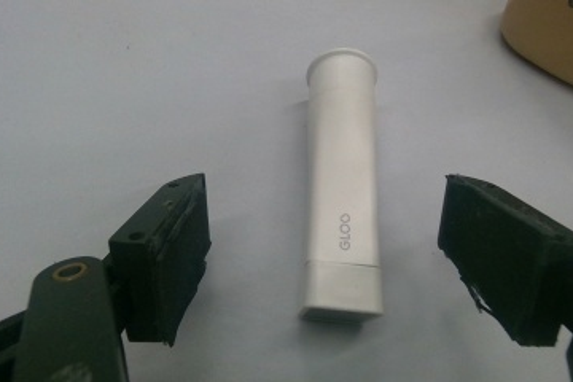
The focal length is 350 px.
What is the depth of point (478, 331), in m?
0.103
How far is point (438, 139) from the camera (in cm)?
14.0
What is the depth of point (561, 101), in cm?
15.8
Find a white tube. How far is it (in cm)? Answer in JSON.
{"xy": [343, 298], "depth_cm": 8.6}
